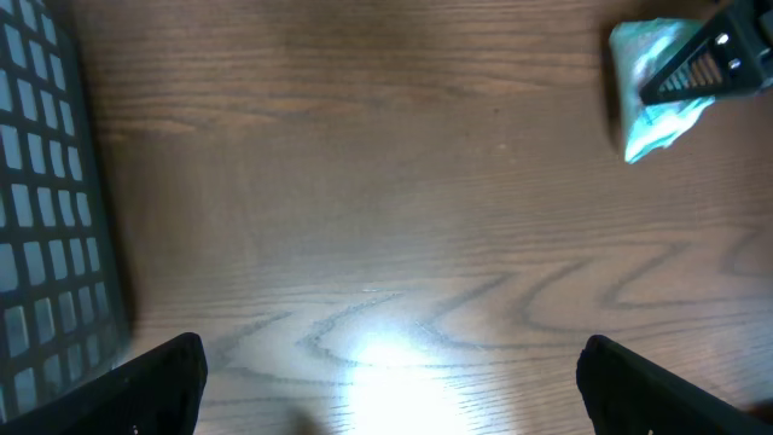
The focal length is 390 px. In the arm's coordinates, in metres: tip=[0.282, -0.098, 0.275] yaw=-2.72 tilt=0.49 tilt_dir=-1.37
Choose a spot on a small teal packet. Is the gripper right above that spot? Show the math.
Small teal packet: pixel (645, 41)
Going straight down, the gripper lands at: (352, 260)
Error right in the picture ≈ 0.260 m
Error up in the picture ≈ 0.203 m
Picture right, in the arm's axes = (cos(yaw), sin(yaw)) = (cos(-2.72), sin(-2.72)) = (-0.912, -0.409)
Picture up, in the arm's axes = (-sin(yaw), cos(yaw)) = (0.409, -0.912)
Move = error right × picture right + error up × picture up = 0.260 × (-0.912, -0.409) + 0.203 × (0.409, -0.912) = (-0.154, -0.291) m
New position = tip + move = (0.282, -0.098) + (-0.154, -0.291) = (0.128, -0.389) m
Length of the move = √((-0.154)² + (-0.291)²) = 0.329 m
Lined up (within 0.02 m)? 0.329 ≥ 0.02, so no
